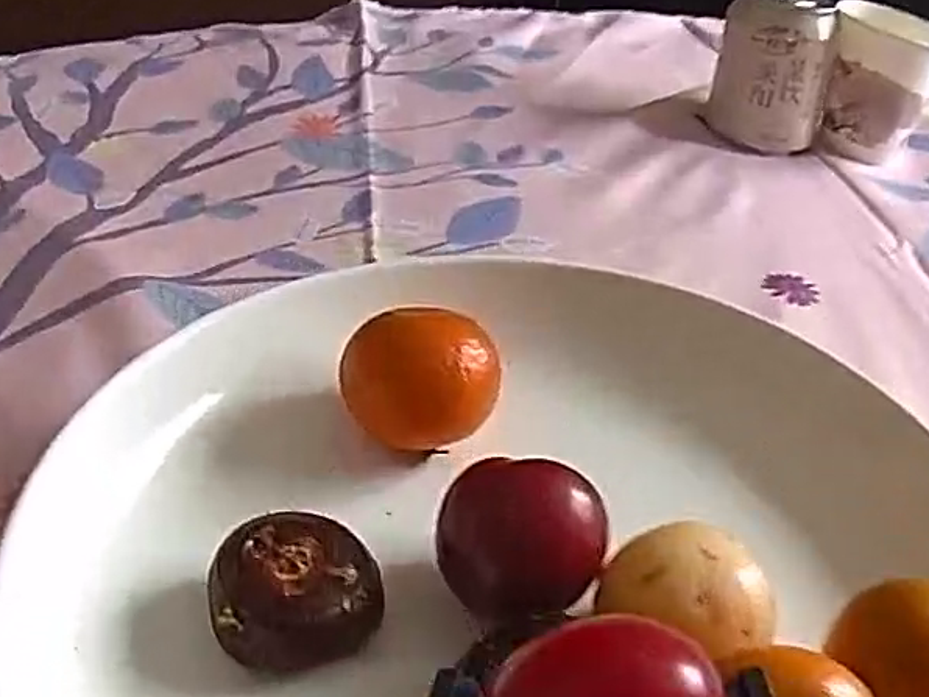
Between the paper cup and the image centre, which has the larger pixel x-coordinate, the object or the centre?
the object
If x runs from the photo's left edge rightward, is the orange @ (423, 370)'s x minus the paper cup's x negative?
yes
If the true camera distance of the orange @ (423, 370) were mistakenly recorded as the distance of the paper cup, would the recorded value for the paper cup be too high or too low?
too low
